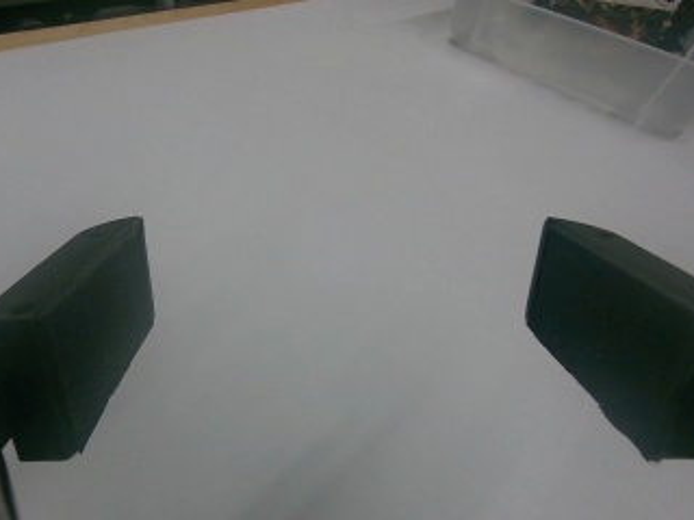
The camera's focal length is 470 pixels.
Where in the image do you see the container, and how far from the camera (in meters)? It may not be in the frame, in which case answer "not visible". (599,66), 0.379 m
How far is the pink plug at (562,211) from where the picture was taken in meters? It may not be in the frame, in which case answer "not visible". not visible
